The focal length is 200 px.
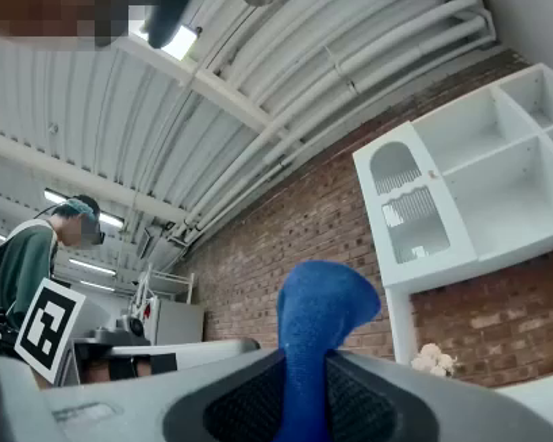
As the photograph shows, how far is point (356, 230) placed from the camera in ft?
3.660

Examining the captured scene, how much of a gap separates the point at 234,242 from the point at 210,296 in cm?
70.7

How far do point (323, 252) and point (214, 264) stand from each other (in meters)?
1.663

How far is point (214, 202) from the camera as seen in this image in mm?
2416

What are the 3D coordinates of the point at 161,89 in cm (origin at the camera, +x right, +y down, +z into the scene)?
(-102.6, -115.7, 157.4)

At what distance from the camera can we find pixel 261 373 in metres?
0.072

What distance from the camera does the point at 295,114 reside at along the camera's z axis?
54.34 inches

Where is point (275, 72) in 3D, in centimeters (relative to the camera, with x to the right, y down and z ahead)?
(-4.1, -119.1, 147.4)

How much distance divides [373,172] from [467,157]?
478 mm

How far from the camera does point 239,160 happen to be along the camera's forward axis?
1.742m

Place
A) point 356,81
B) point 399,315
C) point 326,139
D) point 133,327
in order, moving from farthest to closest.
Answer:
point 326,139, point 356,81, point 399,315, point 133,327

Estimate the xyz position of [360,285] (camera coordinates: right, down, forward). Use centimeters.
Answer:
(5.1, 3.9, 11.2)

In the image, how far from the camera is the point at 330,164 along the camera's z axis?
4.995ft

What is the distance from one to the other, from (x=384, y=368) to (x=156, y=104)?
7.548ft

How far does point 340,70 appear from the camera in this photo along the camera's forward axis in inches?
43.14

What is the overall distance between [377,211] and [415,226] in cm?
16.0

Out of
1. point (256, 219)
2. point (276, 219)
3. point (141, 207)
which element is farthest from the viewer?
point (141, 207)

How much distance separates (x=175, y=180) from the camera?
2510 millimetres

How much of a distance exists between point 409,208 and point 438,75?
48.61 inches

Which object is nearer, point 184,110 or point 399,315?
point 399,315

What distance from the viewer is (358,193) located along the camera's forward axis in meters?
1.201

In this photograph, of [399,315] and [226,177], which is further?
[226,177]
